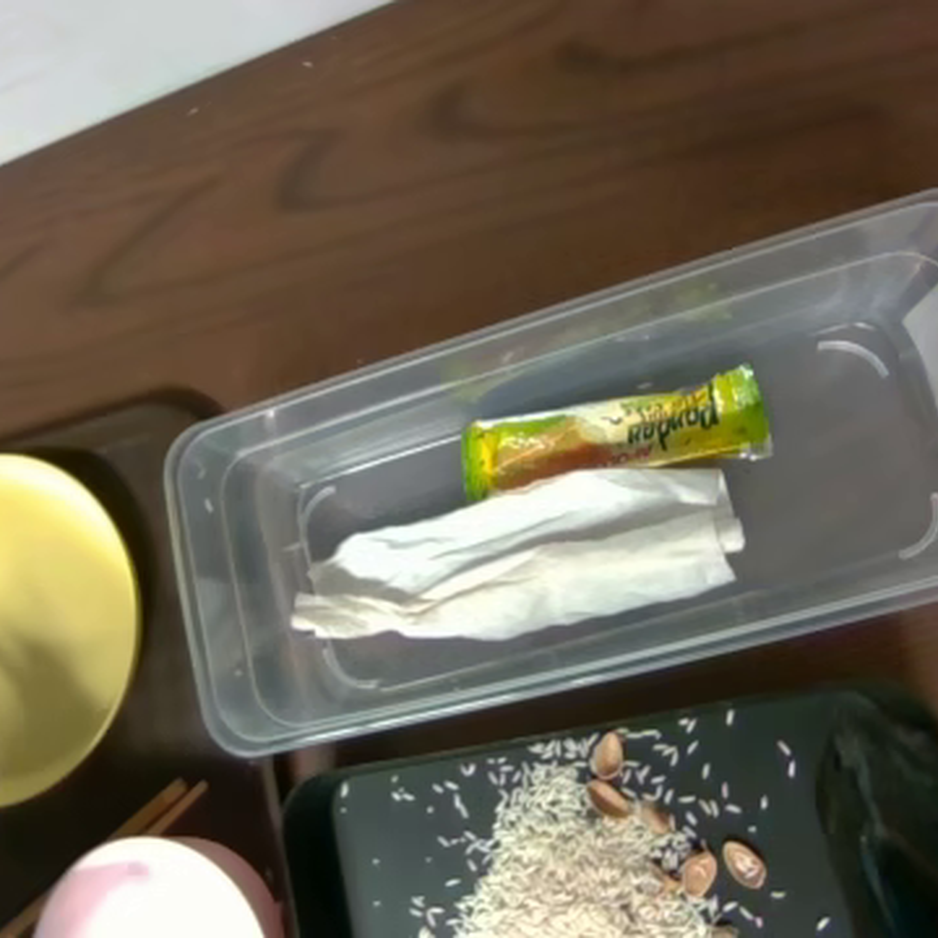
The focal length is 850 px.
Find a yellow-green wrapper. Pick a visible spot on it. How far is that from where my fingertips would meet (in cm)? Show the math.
Where the fingertips would meet: at (389, 776), depth: about 9.5 cm
Yellow-green wrapper: at (702, 420), depth: about 36.4 cm
Forward = object depth - fingertip depth = 36.4 - 9.5 = 26.9 cm
Right of the fingertips: about 13.4 cm
Down from the fingertips: about -5.4 cm
Straight-line distance = sqrt(forward^2 + right^2 + down^2) = sqrt(26.9^2 + 13.4^2 + (-5.4)^2) = 30.5 cm
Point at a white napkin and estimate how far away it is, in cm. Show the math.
Position in the image: (603, 543)
Edge pixels: (295, 611), (729, 511)
Span in the image = sqrt((729 - 295)^2 + (611 - 511)^2) = 445 px
Real span: about 19.4 cm
Depth = focal length * real span / span in the image = 850 * 19.4 / 445 = 37.1 cm
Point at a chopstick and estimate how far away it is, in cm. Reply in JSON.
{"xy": [165, 809], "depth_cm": 42.1}
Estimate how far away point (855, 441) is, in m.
0.363
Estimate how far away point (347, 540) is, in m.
0.399
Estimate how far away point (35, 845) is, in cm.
44.1
